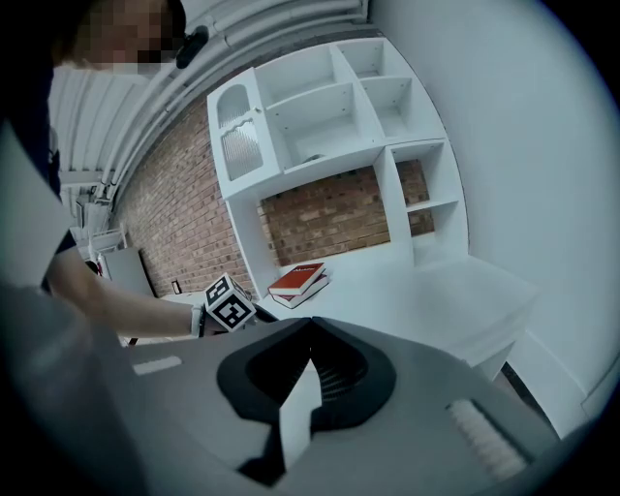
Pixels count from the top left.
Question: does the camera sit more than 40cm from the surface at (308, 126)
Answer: Yes.

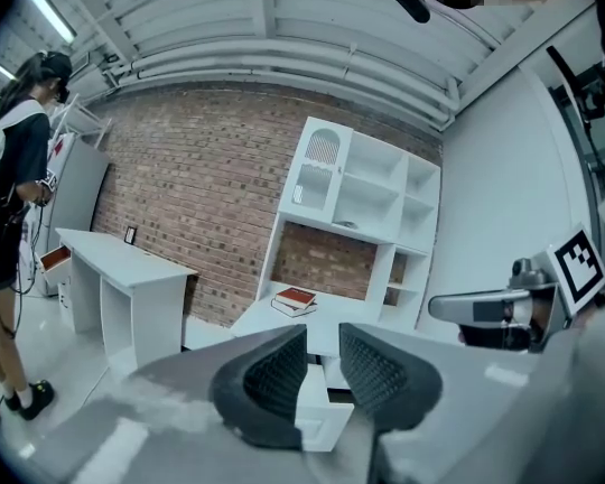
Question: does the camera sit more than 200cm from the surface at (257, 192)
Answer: No.

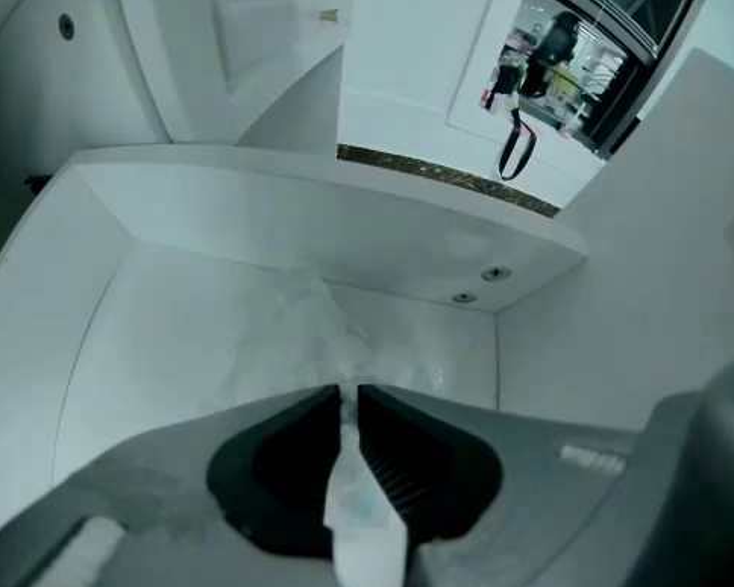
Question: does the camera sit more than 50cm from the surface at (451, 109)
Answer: Yes.

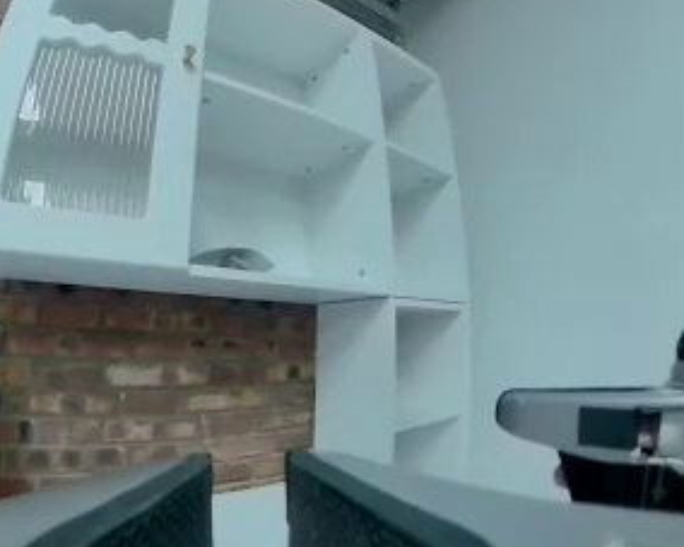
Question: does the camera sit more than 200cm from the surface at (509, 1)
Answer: No.

